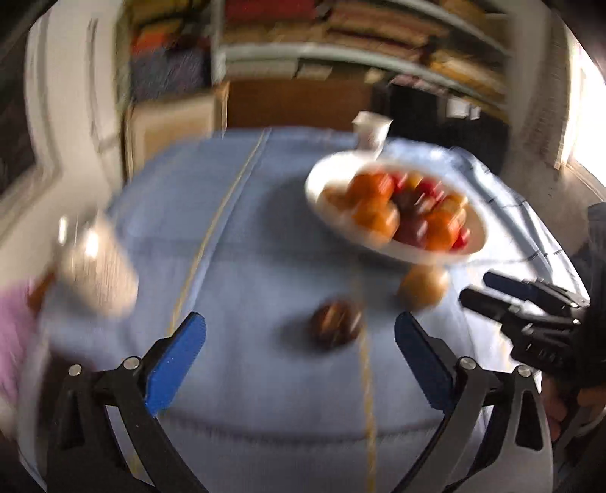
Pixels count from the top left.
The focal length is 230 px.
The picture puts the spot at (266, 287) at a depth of 20.6 cm.
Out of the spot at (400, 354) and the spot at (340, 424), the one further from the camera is the spot at (400, 354).
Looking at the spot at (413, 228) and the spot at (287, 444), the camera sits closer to the spot at (287, 444).
